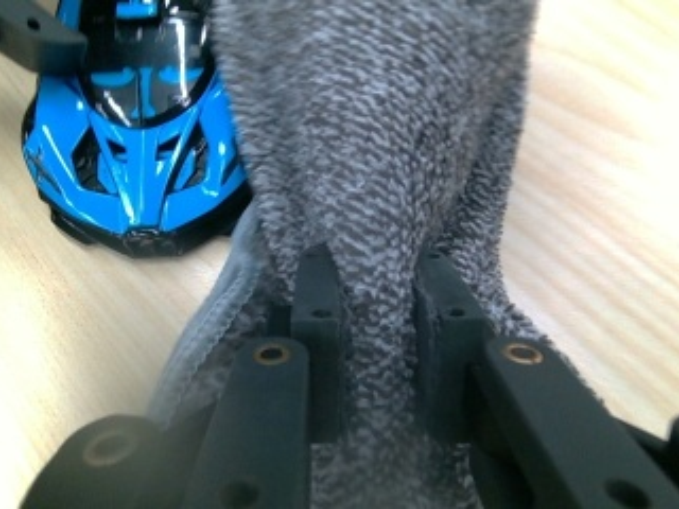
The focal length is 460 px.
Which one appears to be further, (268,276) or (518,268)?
(518,268)

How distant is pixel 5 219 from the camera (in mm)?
145

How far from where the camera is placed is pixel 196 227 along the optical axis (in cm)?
12.9

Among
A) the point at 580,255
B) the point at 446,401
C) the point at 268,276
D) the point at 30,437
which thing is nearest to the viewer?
the point at 446,401

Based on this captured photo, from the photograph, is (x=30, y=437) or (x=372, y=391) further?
(x=30, y=437)

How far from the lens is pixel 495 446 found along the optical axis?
0.07m

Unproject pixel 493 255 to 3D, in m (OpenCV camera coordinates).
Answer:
(0.037, 0.000, 0.112)

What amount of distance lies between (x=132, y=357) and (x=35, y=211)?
6.1 cm

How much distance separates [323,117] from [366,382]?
4.8 centimetres

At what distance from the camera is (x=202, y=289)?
5.44 inches

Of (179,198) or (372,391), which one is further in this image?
(179,198)

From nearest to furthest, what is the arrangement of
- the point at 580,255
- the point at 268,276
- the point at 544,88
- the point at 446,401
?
the point at 446,401, the point at 268,276, the point at 580,255, the point at 544,88

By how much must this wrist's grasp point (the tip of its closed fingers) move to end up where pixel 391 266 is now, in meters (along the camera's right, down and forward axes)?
(0.003, -0.004, -0.031)

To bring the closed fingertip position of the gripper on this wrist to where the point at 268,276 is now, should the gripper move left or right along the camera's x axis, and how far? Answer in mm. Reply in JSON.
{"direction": "left", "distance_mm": 22}

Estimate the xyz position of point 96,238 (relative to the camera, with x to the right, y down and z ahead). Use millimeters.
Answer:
(-71, -5, 133)

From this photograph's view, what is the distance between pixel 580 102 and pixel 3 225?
0.20 meters

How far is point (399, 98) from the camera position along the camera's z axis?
0.268 ft

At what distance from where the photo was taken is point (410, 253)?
83mm

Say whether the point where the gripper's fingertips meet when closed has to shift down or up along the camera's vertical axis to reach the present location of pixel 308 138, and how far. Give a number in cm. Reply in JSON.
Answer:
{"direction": "up", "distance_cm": 2.8}

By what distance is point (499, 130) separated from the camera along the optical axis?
0.11 meters

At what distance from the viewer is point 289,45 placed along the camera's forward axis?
0.291 feet

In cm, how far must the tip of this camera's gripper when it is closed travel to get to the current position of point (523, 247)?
6.1

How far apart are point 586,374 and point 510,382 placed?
0.280ft

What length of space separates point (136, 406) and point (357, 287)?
0.08m

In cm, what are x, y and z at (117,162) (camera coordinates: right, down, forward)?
(-6.2, -2.6, 12.7)

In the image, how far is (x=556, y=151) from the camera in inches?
6.19

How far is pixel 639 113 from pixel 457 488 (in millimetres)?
148
